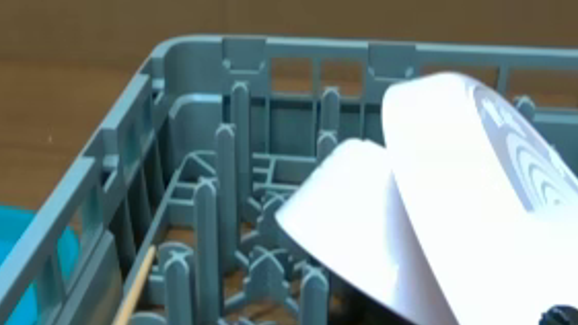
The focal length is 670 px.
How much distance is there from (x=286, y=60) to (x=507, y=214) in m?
0.310

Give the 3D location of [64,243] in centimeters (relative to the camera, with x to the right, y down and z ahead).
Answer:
(-10.7, 3.9, 31.3)

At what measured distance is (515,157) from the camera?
0.212 metres

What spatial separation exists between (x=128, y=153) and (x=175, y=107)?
77 millimetres

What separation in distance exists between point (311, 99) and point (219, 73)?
0.212 feet

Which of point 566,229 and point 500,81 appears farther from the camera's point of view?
point 500,81

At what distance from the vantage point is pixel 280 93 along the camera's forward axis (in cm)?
45.4

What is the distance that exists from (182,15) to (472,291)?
50.3 cm

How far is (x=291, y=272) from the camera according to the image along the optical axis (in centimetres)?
37.3

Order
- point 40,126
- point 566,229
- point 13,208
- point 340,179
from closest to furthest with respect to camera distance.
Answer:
1. point 566,229
2. point 340,179
3. point 13,208
4. point 40,126

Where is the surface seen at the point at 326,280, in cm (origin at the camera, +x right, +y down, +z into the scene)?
(1.3, 4.3, 25.4)

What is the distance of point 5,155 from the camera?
500 mm

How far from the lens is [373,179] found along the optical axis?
26.9 cm

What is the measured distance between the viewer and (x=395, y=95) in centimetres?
21.6

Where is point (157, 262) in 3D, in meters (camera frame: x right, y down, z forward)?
(-0.074, 0.055, 0.371)

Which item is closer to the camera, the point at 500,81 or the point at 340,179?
the point at 340,179

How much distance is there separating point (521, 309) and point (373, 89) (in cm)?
29.4

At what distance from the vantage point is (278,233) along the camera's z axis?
0.401 m

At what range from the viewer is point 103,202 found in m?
0.317

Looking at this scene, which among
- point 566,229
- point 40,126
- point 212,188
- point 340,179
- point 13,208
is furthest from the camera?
point 40,126

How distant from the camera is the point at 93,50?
64.5 cm
